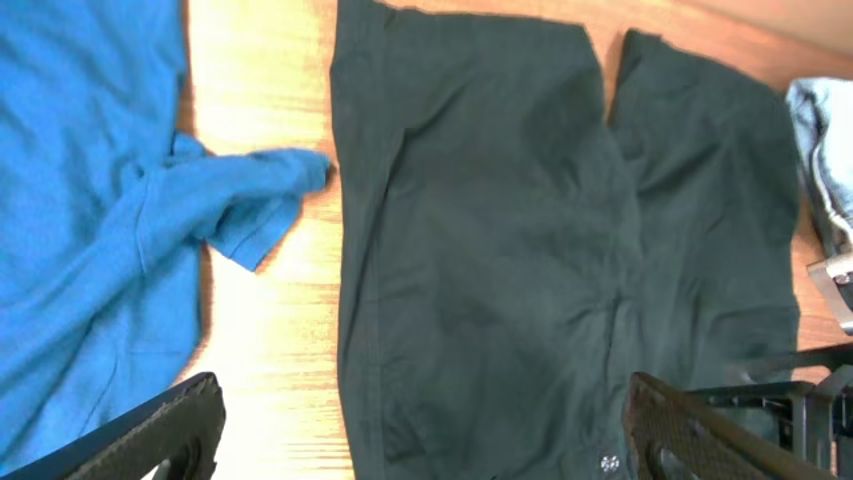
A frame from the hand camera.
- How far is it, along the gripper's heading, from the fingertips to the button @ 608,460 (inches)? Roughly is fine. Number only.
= 8
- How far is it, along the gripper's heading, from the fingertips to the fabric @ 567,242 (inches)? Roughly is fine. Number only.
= 12
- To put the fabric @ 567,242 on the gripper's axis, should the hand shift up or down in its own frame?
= down
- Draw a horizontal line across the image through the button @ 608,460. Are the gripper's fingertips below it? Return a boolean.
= False
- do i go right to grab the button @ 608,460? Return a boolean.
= True
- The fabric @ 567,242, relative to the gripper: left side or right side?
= right
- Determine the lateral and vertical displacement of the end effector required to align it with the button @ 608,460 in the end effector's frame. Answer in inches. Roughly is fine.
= right by 7; down by 11
